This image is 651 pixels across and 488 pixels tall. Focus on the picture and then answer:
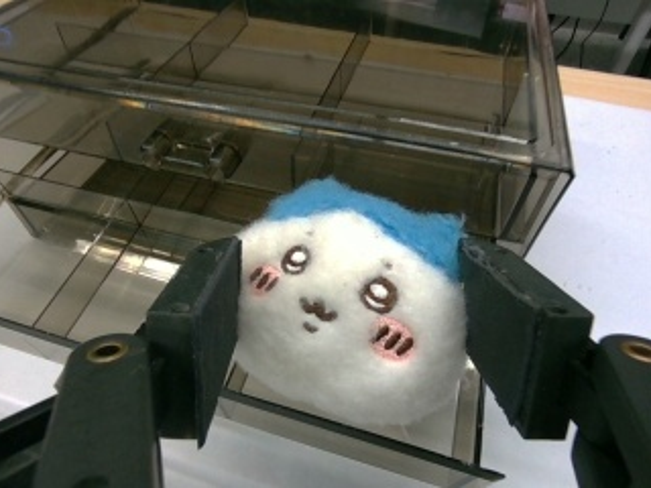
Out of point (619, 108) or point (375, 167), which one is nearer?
point (375, 167)

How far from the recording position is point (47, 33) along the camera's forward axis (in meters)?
0.201

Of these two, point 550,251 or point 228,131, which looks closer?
point 228,131

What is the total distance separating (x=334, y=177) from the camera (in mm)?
146

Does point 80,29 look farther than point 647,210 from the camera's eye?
No

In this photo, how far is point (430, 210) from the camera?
146 mm

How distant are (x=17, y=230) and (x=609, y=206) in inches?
12.93

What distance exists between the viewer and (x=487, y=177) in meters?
0.131

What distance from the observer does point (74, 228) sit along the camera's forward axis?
0.744 ft

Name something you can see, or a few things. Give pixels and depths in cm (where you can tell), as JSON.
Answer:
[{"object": "pulled-out drawer", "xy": [3, 255], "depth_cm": 21.5}, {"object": "small white plush toy", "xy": [350, 310]}, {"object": "smoked transparent organiser box", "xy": [287, 102]}]

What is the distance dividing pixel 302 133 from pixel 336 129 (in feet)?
0.037

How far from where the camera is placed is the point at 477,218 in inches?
5.66

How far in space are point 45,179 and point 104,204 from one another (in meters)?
0.034

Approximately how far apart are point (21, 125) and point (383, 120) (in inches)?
5.59

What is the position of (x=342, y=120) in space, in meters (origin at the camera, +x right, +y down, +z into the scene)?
(0.005, -0.037, 0.134)

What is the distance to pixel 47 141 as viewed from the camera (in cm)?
17.2

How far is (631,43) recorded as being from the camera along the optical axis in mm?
1311

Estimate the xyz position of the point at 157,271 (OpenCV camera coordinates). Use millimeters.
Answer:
(-84, 14, 219)
